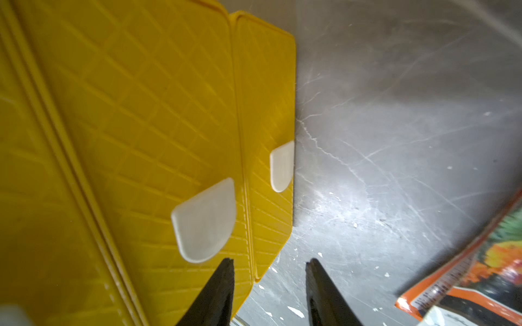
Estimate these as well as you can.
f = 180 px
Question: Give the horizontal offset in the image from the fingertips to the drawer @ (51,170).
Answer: The left/right displacement of the drawer @ (51,170) relative to the tool tip is 0.061 m left.

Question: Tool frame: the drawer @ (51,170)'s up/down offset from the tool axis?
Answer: In end-effector coordinates, the vertical delta from the gripper's pointing axis to the drawer @ (51,170) is 0.063 m up.

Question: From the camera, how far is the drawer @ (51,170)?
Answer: In camera coordinates, the drawer @ (51,170) has a depth of 0.052 m.

